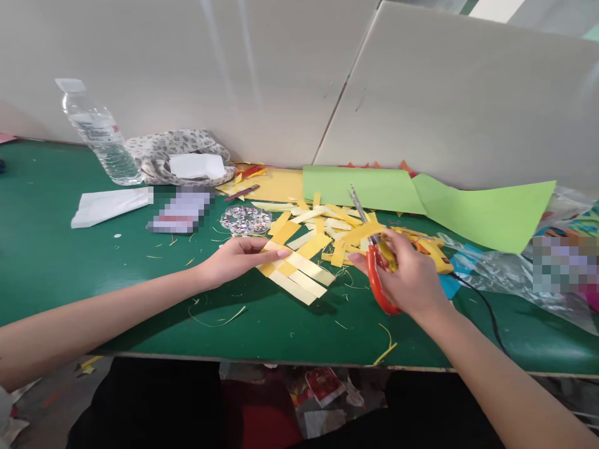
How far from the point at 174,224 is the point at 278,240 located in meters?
0.208

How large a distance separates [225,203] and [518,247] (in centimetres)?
62.3

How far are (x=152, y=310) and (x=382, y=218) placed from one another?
0.488 m

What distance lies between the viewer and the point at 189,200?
0.384 m

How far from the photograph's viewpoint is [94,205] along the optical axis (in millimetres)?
323

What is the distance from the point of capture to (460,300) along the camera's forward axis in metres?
0.356

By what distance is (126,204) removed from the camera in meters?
0.341

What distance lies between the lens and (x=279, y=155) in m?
0.597

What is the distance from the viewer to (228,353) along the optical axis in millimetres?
215

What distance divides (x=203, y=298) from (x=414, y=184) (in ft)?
2.034

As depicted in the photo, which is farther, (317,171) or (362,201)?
(317,171)

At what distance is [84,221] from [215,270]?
0.297 meters

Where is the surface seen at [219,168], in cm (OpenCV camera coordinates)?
(-19.7, -18.1, 45.2)

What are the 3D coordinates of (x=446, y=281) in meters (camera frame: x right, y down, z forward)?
(0.248, 0.129, 0.378)

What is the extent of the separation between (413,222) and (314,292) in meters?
0.380

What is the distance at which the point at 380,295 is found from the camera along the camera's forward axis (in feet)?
0.696

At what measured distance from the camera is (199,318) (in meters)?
0.226

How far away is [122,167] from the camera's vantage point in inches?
14.43

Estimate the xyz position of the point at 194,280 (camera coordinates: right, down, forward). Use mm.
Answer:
(-118, 84, 207)

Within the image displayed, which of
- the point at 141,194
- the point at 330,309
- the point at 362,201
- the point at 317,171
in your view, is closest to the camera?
the point at 330,309

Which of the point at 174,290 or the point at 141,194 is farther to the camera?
the point at 141,194

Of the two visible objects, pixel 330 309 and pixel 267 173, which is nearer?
pixel 330 309

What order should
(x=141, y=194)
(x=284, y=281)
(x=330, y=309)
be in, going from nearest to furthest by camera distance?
(x=284, y=281) → (x=330, y=309) → (x=141, y=194)
